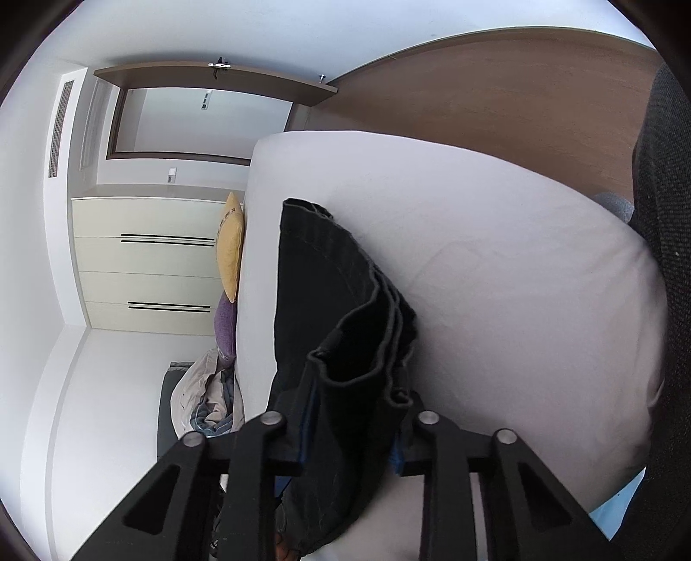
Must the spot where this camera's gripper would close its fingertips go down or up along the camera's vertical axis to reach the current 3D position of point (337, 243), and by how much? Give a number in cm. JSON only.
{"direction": "up", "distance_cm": 7.0}

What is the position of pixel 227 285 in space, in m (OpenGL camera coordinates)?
(-0.562, 0.056, -1.178)

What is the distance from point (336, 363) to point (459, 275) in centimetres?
6.7

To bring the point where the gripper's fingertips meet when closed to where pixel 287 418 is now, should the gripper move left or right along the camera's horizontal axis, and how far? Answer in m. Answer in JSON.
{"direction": "left", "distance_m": 0.020}

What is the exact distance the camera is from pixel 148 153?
2.299 meters

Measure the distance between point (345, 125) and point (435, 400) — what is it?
1833 millimetres

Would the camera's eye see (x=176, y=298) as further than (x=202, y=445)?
Yes

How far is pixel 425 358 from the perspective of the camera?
0.128 metres

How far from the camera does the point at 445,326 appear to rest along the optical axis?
11.7 cm

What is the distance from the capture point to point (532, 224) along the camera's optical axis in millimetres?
79

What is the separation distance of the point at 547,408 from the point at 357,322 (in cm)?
8.6

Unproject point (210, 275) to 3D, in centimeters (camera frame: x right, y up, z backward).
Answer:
(-134.7, 21.7, -241.7)

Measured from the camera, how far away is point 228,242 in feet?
3.470

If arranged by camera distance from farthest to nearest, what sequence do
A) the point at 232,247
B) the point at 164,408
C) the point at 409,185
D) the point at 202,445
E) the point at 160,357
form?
the point at 160,357 → the point at 164,408 → the point at 232,247 → the point at 409,185 → the point at 202,445

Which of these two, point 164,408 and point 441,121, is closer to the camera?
point 441,121

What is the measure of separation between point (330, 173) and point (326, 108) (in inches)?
85.86

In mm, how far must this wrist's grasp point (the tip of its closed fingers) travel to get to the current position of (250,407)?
776

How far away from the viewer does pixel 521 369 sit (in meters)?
0.080

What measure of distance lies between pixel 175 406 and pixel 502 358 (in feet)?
4.948

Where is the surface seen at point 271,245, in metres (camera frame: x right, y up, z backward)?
(-0.140, 0.098, -0.487)

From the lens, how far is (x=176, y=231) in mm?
2107

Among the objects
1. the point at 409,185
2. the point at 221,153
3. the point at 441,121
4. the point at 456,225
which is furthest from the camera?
the point at 221,153

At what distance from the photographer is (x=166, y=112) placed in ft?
7.063

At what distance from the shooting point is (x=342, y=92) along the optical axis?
1.600m

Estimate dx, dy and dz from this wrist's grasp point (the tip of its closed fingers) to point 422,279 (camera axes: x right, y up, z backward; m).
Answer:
(0.039, 0.045, -0.004)

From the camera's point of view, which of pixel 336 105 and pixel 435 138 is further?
pixel 336 105

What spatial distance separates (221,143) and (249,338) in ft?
10.222
